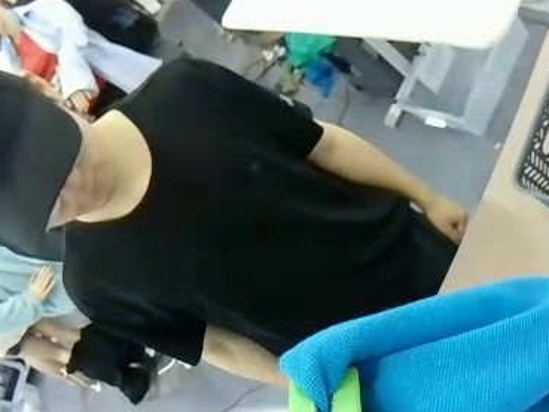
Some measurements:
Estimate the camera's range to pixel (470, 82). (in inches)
Maybe 78.5 inches.

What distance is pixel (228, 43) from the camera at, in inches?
It's 146.4 inches away.

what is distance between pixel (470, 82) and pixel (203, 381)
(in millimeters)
About 1907 millimeters apart.

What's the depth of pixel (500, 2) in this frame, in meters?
Around 0.892 meters.

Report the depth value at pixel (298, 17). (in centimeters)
Somewhere near 142.5 centimeters.

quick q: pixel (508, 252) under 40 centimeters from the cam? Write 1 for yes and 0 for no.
0

